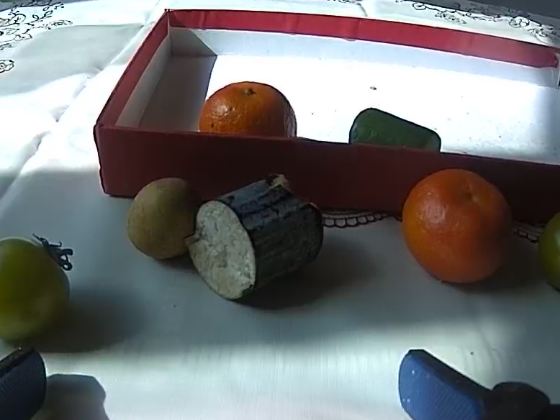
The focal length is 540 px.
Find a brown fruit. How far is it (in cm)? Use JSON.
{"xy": [163, 218], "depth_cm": 18.9}
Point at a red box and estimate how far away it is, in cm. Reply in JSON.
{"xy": [382, 184], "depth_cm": 21.2}
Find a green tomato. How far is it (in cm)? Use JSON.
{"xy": [16, 290], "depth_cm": 15.5}
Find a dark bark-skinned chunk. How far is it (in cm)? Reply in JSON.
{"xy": [260, 238], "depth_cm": 17.0}
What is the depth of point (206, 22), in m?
0.360
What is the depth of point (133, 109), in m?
0.272
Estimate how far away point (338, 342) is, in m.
0.169
